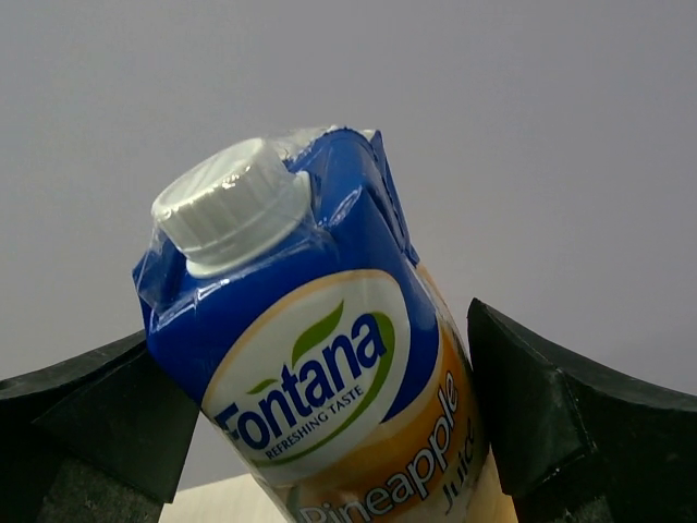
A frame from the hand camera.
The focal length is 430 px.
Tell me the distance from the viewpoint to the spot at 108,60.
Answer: It's roughly 29.0cm from the lens.
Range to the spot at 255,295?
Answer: The camera is 8.1cm from the spot at 255,295.
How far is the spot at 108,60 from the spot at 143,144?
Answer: Straight line: 5.8cm.
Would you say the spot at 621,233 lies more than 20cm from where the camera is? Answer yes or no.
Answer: Yes
